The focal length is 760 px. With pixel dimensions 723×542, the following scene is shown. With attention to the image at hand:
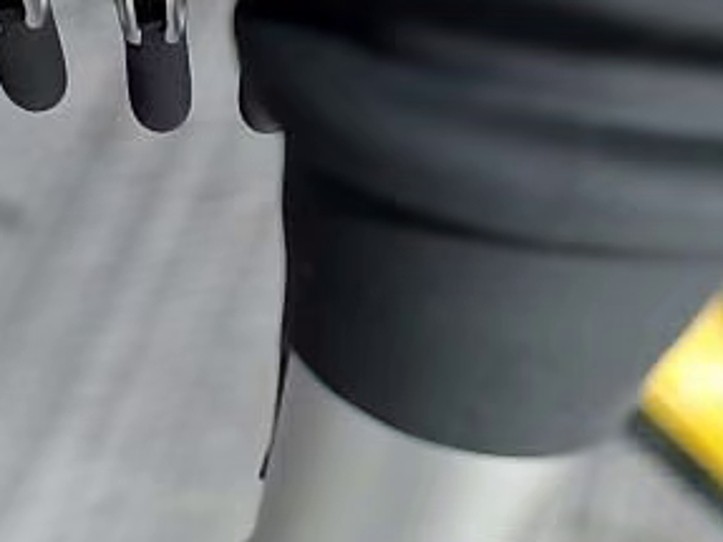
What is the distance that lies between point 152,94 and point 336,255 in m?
0.13

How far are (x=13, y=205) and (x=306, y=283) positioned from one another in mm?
559

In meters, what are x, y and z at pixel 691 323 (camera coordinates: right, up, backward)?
(0.031, -0.005, -0.078)

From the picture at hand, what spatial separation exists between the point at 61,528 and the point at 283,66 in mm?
568

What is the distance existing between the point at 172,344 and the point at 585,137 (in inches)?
23.65

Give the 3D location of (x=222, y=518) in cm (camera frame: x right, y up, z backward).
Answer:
(-12.3, -22.0, -65.6)

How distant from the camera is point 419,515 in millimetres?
72

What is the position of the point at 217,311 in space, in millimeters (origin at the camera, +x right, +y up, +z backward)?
(-129, -36, -670)

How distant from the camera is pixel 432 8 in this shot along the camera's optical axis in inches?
2.29

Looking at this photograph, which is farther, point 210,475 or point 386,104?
point 210,475

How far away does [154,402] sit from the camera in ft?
2.01

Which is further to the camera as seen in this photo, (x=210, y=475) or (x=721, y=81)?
(x=210, y=475)

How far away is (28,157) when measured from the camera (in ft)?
1.89

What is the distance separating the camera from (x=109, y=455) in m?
0.58

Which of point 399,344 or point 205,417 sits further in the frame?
point 205,417

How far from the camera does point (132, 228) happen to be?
24.22 inches

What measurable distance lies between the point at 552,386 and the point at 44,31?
0.14 meters

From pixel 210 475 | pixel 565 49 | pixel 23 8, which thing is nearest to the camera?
pixel 565 49

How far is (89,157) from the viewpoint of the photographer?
1.977 feet

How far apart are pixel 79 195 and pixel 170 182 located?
84mm

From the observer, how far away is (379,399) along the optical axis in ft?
0.23

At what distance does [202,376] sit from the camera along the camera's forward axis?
2.134 feet

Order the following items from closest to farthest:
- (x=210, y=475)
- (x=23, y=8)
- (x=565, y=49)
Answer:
(x=565, y=49) → (x=23, y=8) → (x=210, y=475)
